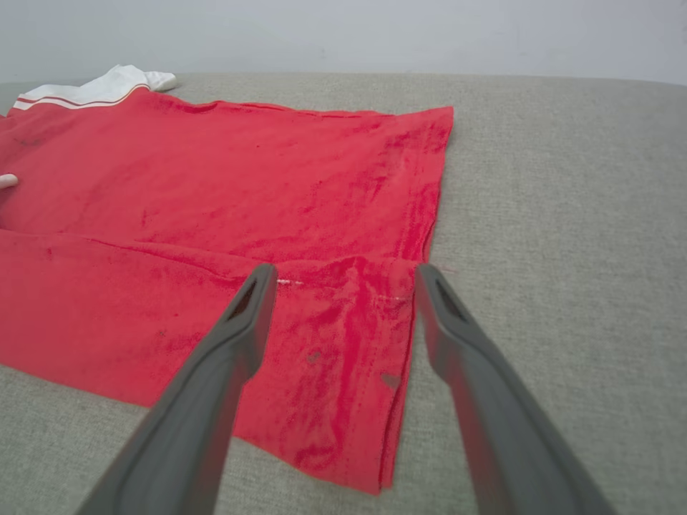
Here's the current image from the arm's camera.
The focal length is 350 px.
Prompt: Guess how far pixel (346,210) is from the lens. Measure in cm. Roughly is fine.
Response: Estimated at 21 centimetres.

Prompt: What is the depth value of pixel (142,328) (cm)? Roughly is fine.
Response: That's 18 centimetres.

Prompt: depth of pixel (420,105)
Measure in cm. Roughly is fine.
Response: It's roughly 29 centimetres from the lens.

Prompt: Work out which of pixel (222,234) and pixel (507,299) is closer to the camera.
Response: Pixel (507,299) sits closer.

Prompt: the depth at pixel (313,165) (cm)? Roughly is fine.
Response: The depth is 24 centimetres.

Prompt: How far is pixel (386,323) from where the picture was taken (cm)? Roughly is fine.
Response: Roughly 17 centimetres.

